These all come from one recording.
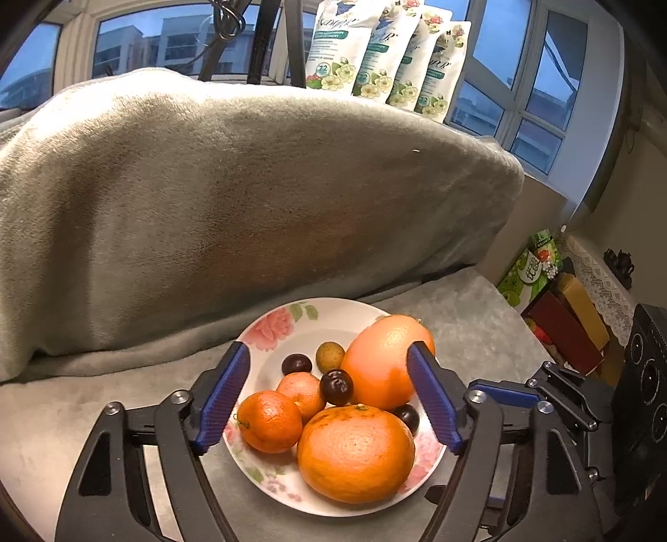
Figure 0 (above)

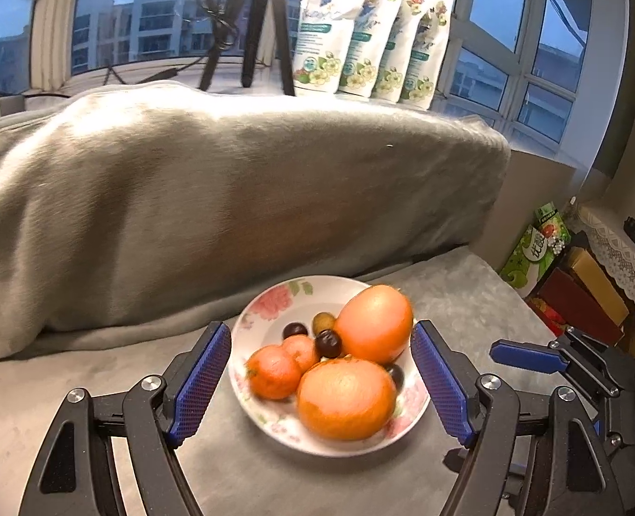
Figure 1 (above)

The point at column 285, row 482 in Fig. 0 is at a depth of 12.0 centimeters.
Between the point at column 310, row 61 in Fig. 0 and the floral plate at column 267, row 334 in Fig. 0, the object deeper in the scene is the point at column 310, row 61 in Fig. 0.
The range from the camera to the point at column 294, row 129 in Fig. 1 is 19.6 centimeters.
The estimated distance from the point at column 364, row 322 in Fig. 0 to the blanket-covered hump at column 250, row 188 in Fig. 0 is 15.1 centimeters.
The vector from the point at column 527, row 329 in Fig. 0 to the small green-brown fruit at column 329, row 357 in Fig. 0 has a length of 31.2 centimeters.
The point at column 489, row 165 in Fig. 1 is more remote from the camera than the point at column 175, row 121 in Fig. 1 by 18.3 centimeters.
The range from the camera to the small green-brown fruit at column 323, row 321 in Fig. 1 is 26.2 centimeters.
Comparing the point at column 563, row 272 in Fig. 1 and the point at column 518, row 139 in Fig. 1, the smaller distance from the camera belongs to the point at column 563, row 272 in Fig. 1.
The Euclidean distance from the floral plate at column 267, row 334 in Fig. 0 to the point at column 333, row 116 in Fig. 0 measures 16.4 centimeters.
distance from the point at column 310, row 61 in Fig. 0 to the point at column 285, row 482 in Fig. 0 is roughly 44.6 centimeters
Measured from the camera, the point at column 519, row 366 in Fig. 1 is 15.2 centimeters away.
